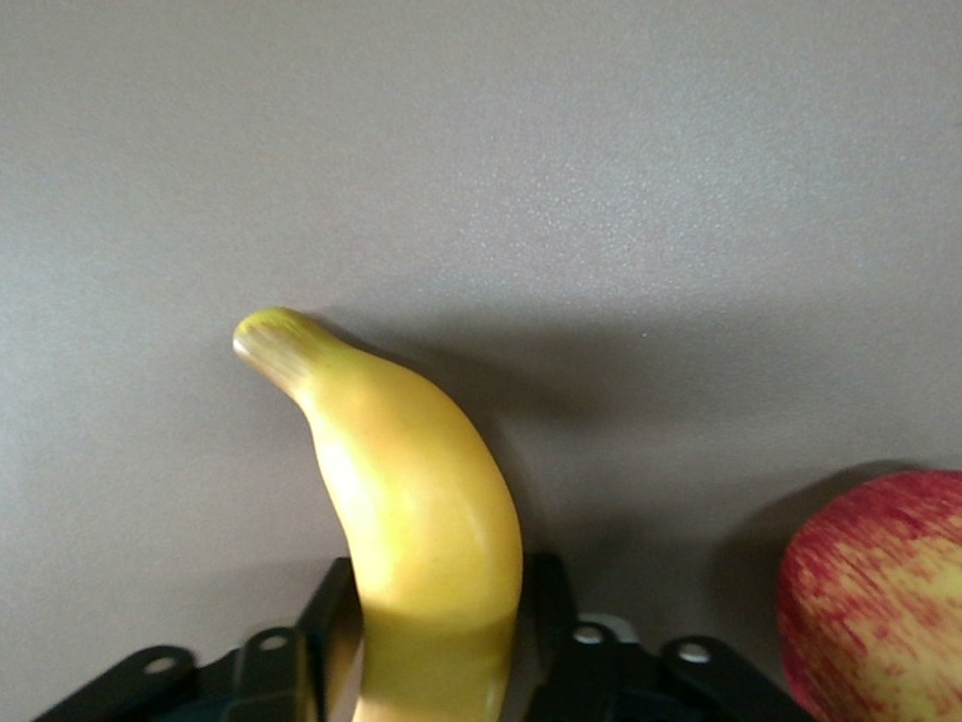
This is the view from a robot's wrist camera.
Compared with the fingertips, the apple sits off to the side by 8.3 cm to the right.
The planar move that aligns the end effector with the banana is 0.5 cm to the left and 4.3 cm up.
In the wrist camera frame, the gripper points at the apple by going up.
